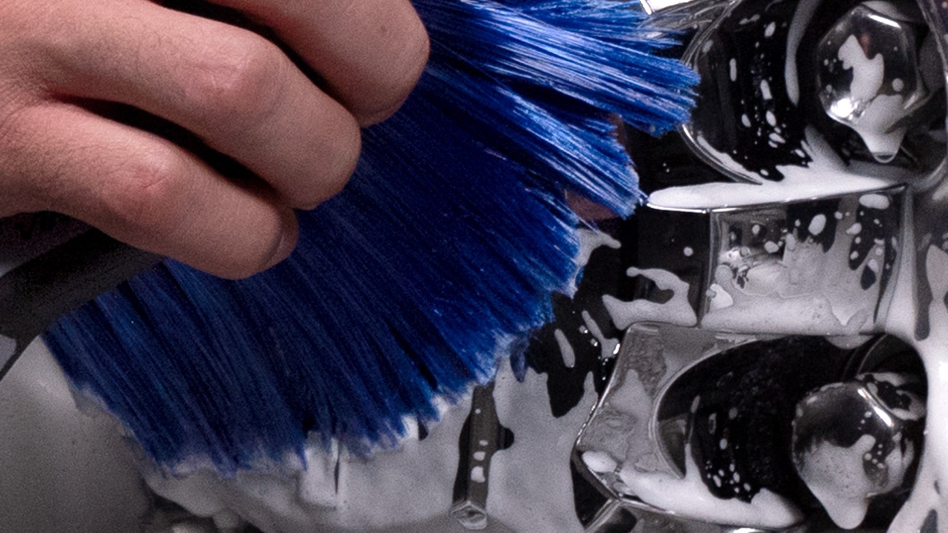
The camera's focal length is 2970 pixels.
Can you tell how far the lug nut located at 873,74 is from the camera? (in mm) Leave out the unit.
Answer: 488
Report the point-to-point distance between the spot at 322,387 and the lug nut located at 873,74. (in mm) Leave out the unit.
Answer: 120
In three-dimensional space, how far apart are the spot at 511,480 and the spot at 476,82? (in mm) Leave out the unit.
Answer: 73
